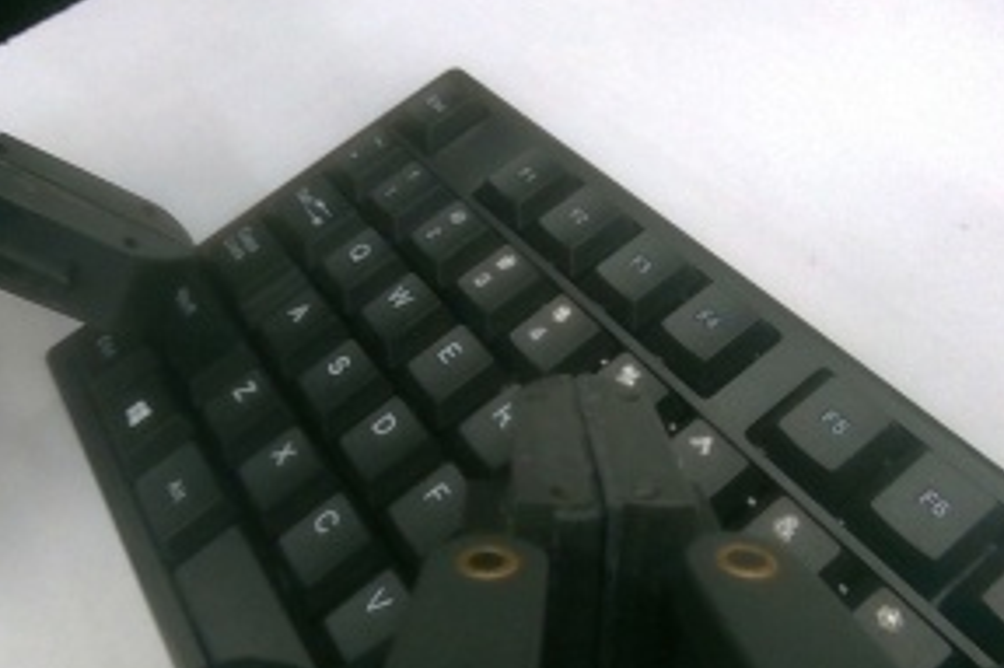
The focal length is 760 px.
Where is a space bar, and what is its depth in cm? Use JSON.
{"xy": [222, 578], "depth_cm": 13.8}
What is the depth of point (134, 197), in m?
0.170
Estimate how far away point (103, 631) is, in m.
0.158
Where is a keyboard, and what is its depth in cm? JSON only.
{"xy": [453, 271], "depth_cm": 16.3}
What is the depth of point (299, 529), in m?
0.139
